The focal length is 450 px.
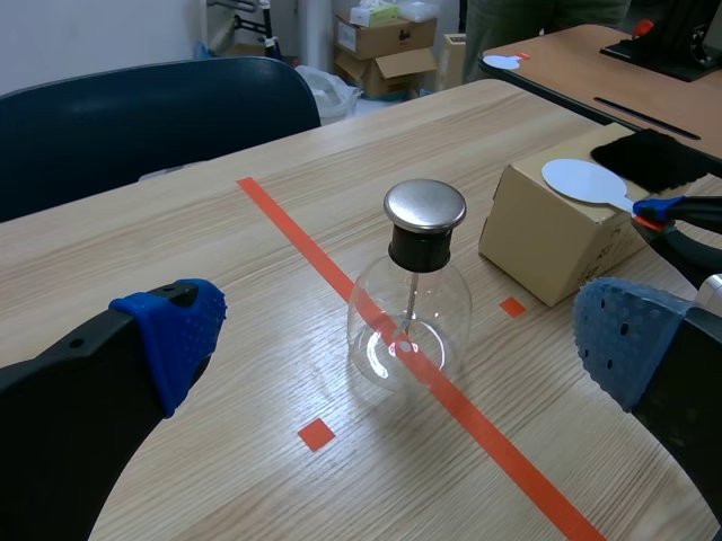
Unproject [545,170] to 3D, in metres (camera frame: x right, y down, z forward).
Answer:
(0.156, -0.095, 0.383)

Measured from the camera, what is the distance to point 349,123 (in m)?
0.642

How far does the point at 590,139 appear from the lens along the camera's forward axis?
0.430m

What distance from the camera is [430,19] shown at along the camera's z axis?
2149 mm

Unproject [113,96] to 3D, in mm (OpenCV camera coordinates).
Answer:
(-314, -230, 547)

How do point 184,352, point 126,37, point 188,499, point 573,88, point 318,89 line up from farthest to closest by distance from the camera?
1. point 318,89
2. point 126,37
3. point 573,88
4. point 188,499
5. point 184,352

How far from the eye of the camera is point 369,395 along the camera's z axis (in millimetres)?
345

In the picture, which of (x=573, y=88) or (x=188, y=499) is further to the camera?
(x=573, y=88)

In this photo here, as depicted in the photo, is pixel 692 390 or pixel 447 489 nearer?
pixel 692 390

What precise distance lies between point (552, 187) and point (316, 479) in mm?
293

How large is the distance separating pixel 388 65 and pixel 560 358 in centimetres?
205.1

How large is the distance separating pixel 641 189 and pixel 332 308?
286mm

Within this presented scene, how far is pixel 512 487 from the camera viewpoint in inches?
11.88

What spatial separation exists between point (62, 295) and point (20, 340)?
0.167 feet

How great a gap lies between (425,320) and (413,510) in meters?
0.124

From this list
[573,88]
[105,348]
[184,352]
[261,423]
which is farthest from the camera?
[573,88]

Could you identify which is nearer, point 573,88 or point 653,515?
point 653,515

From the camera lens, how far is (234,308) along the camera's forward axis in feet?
1.292

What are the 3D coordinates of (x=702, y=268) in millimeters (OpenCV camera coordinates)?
(236, -8, 307)

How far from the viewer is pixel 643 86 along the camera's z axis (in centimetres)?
80.6

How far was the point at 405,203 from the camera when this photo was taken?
0.263m

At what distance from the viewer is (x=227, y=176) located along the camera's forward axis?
1.747 ft

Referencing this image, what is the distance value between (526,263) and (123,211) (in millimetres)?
421
